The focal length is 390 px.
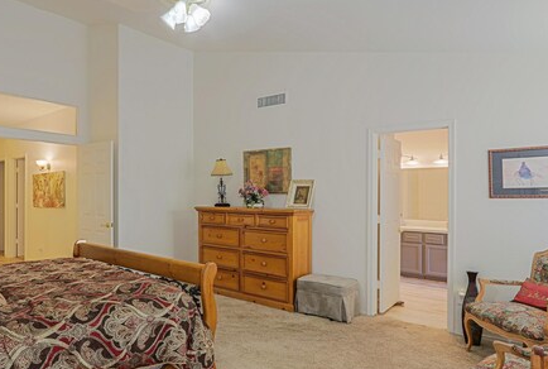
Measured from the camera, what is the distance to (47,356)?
158 centimetres

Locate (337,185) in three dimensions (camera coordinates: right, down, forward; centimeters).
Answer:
(72, 1, 471)

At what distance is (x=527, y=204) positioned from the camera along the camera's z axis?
375 cm

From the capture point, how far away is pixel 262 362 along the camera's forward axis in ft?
10.1

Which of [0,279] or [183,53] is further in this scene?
[183,53]

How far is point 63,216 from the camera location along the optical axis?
20.3 feet

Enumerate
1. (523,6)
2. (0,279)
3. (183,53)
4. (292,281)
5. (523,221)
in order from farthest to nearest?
(183,53) → (292,281) → (523,221) → (523,6) → (0,279)

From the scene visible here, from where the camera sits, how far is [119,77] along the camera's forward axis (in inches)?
190

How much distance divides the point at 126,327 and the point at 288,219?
2732 mm

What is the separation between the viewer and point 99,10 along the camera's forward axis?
4475 mm

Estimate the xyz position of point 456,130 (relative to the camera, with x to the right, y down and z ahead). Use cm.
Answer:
(174, -52, 405)

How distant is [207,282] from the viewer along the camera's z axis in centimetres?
235

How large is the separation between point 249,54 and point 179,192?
2.19 meters

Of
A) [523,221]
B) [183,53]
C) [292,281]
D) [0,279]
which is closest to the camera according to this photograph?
[0,279]

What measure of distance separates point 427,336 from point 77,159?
15.3 ft

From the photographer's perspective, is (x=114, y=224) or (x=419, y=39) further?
(x=114, y=224)

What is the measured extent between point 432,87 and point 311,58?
4.72 feet

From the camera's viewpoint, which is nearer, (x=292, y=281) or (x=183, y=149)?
(x=292, y=281)

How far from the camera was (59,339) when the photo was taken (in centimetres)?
164

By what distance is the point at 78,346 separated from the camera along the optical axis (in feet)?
5.57

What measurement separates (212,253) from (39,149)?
4079mm

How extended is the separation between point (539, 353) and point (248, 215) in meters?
3.42

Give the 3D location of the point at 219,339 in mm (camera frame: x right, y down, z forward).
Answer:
(-512, 1411, 3516)
